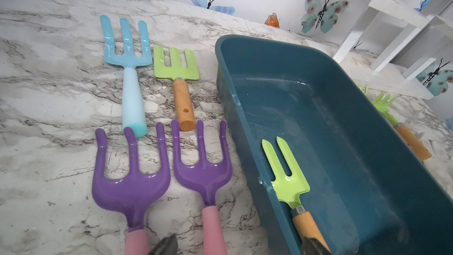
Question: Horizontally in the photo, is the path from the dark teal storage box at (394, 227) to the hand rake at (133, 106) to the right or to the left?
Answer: left

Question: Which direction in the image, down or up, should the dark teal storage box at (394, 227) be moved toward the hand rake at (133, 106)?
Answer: up

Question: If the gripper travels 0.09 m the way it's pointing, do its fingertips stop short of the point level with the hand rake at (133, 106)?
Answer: yes

